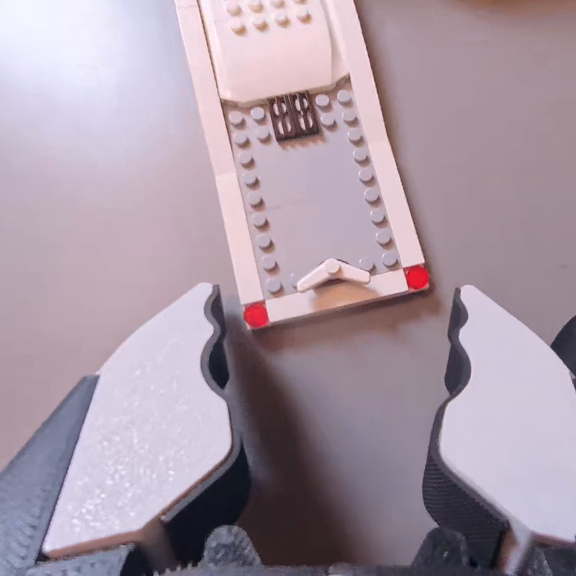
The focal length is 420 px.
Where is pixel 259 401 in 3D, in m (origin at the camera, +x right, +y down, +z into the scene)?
(-0.008, 0.039, 0.142)

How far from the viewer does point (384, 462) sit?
0.13 meters

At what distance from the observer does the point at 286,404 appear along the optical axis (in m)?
0.14

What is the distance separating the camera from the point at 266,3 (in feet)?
0.57

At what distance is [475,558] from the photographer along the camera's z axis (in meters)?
0.06

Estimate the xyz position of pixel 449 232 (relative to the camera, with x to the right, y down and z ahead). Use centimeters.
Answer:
(6.1, -2.0, 15.0)

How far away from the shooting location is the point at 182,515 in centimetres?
6.5

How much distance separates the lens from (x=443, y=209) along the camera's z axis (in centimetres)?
15.3

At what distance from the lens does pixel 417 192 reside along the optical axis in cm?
15.5

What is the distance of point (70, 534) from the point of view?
0.06 m

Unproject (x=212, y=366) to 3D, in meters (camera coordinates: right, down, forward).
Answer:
(-0.016, 0.019, 0.098)

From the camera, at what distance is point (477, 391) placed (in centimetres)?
8.0
